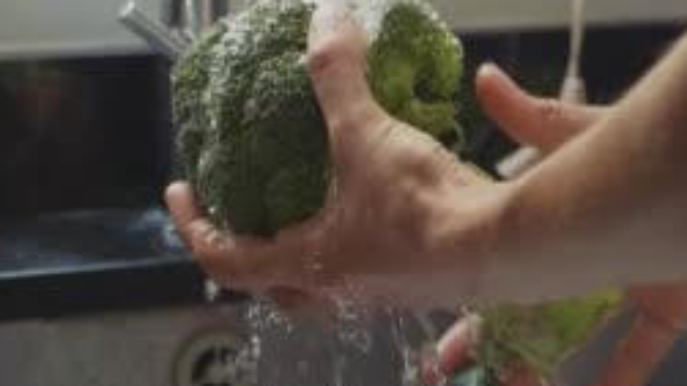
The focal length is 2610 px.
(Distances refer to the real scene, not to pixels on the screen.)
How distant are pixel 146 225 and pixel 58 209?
0.07m

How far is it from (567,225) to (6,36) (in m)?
0.89

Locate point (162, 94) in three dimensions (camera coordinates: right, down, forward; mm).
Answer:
(-118, -65, 1714)

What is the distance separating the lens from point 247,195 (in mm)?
1138

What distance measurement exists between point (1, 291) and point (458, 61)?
459 millimetres

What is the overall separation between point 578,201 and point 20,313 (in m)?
0.76

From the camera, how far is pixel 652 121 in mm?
815

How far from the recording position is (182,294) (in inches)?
64.2

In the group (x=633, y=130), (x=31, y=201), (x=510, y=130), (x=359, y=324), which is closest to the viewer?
(x=633, y=130)

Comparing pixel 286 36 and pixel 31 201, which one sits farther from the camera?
pixel 31 201

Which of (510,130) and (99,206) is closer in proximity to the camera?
(510,130)

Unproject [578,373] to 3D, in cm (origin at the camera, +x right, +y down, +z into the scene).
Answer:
(15, 11, 162)

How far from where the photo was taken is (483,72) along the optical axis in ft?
3.69

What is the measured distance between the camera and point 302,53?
117cm

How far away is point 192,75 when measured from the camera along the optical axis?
48.5 inches

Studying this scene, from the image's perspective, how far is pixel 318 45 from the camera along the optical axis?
1.06m

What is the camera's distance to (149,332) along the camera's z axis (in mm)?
1620

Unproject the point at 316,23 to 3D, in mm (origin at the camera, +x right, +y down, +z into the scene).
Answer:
(-12, -73, 1121)

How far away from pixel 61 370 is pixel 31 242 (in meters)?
0.10

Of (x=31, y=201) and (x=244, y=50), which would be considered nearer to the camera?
(x=244, y=50)

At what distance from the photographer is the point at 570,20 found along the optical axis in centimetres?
183

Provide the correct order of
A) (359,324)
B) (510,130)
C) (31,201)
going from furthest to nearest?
(31,201) > (359,324) > (510,130)

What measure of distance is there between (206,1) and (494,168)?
0.71ft
